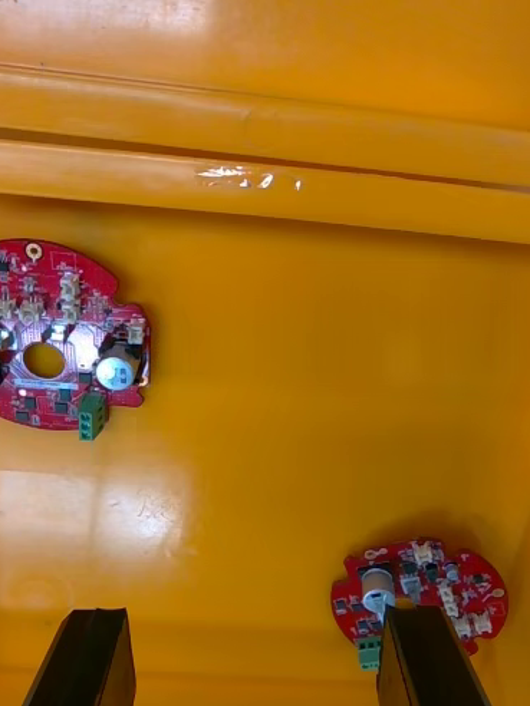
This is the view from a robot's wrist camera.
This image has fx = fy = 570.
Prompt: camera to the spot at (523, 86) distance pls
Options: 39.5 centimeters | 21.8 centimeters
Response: 21.8 centimeters

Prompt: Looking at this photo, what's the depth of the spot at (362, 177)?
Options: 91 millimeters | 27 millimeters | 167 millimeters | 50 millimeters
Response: 167 millimeters

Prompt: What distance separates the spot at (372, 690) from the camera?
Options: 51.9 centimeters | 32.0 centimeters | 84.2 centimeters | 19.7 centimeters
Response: 32.0 centimeters

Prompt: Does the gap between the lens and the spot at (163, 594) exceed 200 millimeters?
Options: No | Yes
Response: Yes

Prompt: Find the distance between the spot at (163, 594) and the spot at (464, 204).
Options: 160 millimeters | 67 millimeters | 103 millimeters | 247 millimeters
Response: 247 millimeters

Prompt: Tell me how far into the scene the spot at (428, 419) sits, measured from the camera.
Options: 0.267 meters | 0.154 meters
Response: 0.267 meters

